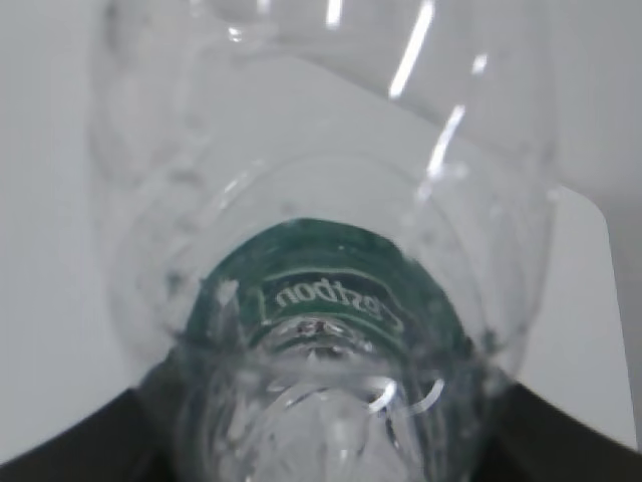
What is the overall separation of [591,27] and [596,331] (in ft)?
0.80

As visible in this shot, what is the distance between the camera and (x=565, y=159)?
1.600ft

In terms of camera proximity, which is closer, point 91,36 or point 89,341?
point 89,341

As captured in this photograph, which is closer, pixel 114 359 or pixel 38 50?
pixel 114 359

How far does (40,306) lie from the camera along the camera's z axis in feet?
0.91

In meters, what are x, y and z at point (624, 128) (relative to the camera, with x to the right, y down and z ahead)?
(0.271, -0.085, 0.447)

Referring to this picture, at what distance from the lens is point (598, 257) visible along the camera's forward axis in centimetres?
46.4

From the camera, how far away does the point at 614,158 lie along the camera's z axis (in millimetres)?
472

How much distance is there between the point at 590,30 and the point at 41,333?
17.33 inches

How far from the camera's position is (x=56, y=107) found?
360mm

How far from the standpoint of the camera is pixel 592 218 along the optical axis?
0.49m

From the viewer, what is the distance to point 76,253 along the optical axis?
0.30 meters

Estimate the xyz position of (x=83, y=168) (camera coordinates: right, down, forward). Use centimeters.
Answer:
(-16.4, -3.8, 34.0)

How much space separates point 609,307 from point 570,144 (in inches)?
6.12

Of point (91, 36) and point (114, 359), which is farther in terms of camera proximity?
point (91, 36)

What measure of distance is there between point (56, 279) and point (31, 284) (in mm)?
13

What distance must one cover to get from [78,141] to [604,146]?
1.484 feet

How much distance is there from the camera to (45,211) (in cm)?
31.3

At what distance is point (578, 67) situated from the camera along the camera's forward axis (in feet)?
1.37

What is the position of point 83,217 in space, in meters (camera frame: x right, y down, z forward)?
(-0.154, -0.004, 0.319)

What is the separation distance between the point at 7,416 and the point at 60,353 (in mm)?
37
